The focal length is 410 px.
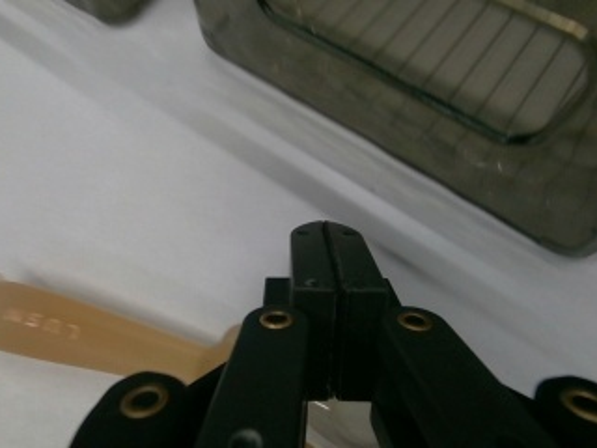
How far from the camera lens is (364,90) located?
0.384 ft

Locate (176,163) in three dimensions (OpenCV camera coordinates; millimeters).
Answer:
(-41, -21, 136)

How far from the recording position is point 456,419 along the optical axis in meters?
0.050

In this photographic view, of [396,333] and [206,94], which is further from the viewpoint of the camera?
[206,94]

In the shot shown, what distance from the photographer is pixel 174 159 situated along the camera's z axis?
136 mm

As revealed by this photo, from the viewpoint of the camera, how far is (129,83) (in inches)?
5.91

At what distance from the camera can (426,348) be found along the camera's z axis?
0.208 feet

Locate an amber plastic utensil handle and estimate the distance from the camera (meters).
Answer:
(62, 327), 0.103 meters

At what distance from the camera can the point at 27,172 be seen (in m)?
0.136

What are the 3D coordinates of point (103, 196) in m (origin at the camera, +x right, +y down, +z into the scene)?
(-0.065, -0.009, 0.131)

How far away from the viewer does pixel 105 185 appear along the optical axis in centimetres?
13.3

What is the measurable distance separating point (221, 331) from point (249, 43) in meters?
0.095

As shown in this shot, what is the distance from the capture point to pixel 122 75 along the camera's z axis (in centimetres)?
15.2

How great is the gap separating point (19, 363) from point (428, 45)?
17.0 centimetres

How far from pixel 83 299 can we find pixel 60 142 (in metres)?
0.060

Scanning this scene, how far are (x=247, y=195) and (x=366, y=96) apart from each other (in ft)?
0.155

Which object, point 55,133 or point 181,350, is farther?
point 55,133
